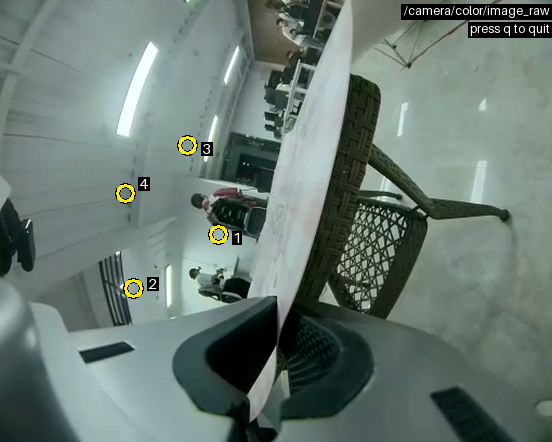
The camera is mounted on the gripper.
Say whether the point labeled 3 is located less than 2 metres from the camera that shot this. no
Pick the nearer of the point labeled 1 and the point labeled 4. point labeled 4
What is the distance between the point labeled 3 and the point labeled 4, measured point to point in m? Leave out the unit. 1.89
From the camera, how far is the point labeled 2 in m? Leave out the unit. 2.51
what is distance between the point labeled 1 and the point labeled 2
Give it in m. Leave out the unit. 2.10
